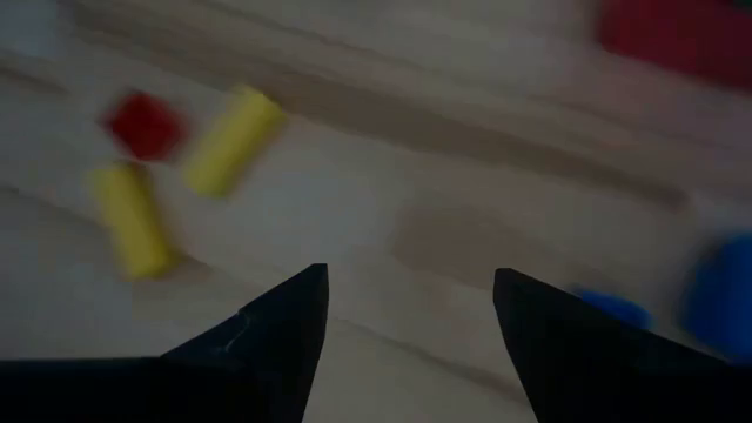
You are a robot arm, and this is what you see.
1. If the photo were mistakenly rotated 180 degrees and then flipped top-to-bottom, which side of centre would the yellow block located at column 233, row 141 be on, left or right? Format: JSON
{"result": "right"}
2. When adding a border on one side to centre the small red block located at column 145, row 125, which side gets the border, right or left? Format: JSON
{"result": "left"}
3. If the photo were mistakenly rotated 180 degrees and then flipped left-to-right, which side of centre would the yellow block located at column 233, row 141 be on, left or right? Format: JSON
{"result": "left"}
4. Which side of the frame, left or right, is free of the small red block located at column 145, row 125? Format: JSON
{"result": "right"}
